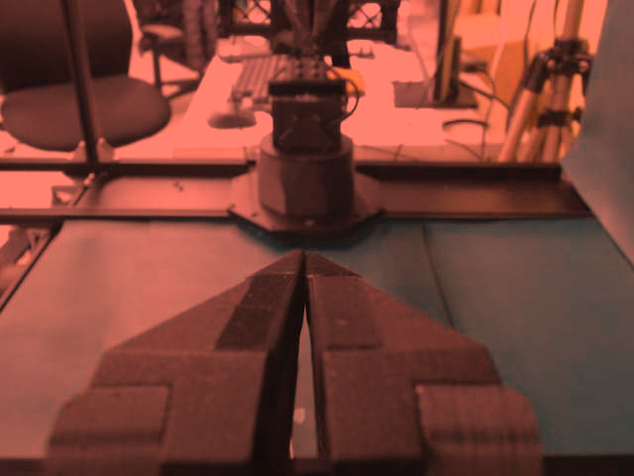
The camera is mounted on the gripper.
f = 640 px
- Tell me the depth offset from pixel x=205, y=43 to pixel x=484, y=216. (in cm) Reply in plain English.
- Approximately -278.4 centimetres.
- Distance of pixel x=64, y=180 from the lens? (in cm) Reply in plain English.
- About 88.6 centimetres from the camera.
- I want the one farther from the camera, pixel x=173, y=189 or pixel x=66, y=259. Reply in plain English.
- Pixel x=173, y=189 is further.
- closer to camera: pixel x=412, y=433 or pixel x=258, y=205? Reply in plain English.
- Pixel x=412, y=433, I think.
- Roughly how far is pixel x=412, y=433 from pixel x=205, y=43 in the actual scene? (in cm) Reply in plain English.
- Estimated: 371.4 centimetres.
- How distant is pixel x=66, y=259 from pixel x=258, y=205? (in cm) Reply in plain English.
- Looks like 21.9 centimetres.
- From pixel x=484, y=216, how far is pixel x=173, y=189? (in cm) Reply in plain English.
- About 39.6 centimetres apart.
